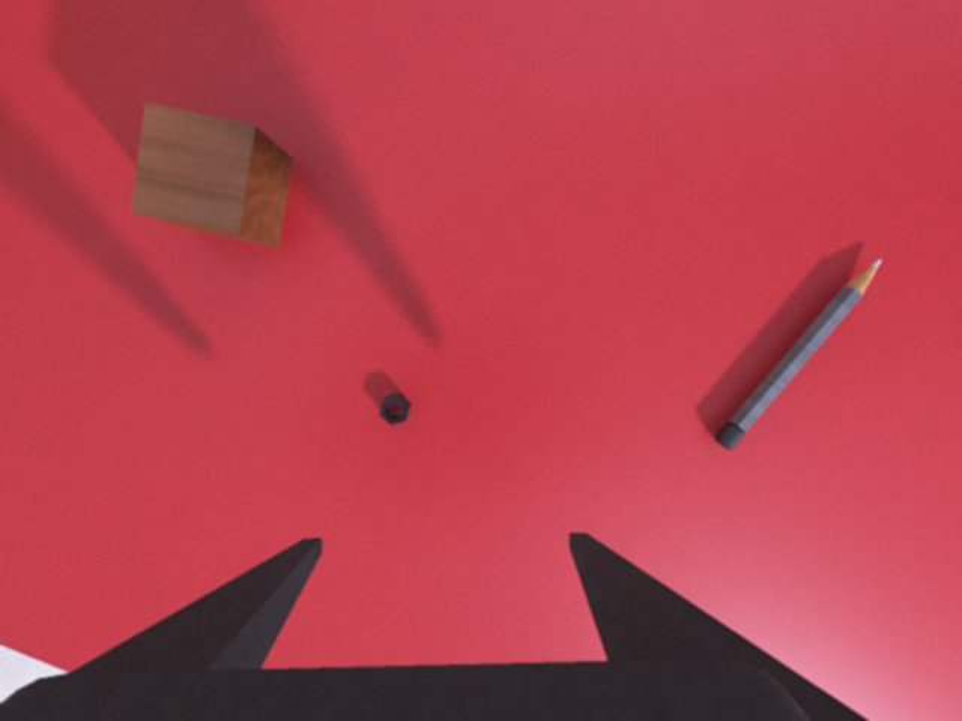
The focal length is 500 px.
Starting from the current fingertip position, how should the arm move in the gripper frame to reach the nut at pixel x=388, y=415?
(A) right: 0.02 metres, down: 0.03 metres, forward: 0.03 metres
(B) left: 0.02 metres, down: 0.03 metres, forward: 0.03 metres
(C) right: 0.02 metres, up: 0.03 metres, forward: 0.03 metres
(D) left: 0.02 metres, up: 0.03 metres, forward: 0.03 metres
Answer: (D) left: 0.02 metres, up: 0.03 metres, forward: 0.03 metres
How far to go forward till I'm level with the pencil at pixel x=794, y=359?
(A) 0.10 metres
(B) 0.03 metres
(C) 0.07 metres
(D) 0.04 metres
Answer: (B) 0.03 metres
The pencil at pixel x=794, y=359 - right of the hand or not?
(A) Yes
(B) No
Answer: (A) Yes
